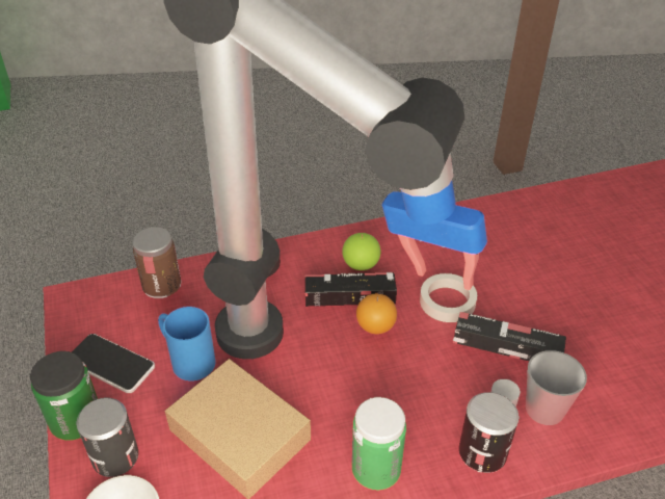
**Question:** If I'm looking through this camera, how far away is the jar @ (378, 443)? Give it in metres.
**Answer:** 1.03

**Question:** Tell me the distance between the camera and the can @ (487, 431). Give it in metres.
**Answer:** 1.07

**Question:** Let me know the depth of the surface at (531, 88). Give it in metres.
**Answer:** 2.64

**Question:** Give the depth of the box @ (505, 337) relative to the camera. Give it in metres.
**Answer:** 1.29

**Question:** Which is further off, the surface at (481, 489) or the surface at (467, 344)?
**Answer:** surface at (467, 344)

**Question:** Judging from the image, how far is the surface at (531, 88) from the can @ (487, 431)? Give it in metres.
**Answer:** 1.84

**Question:** Which is further off, the surface at (184, 324) or the surface at (512, 191)?
**Answer:** surface at (512, 191)

